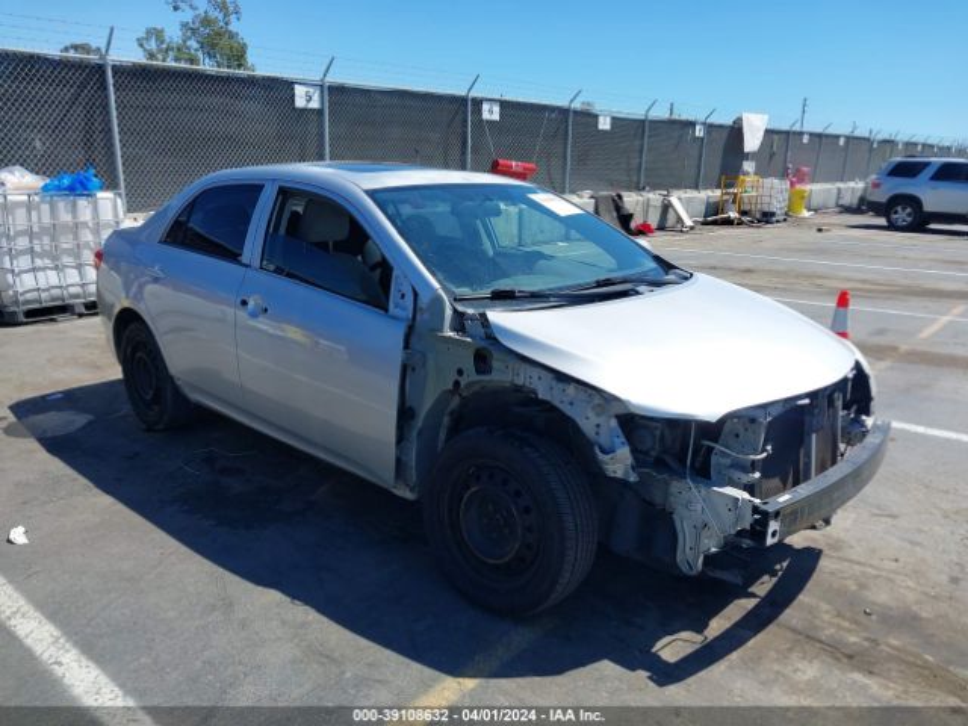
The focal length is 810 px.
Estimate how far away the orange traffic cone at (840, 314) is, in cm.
498.8
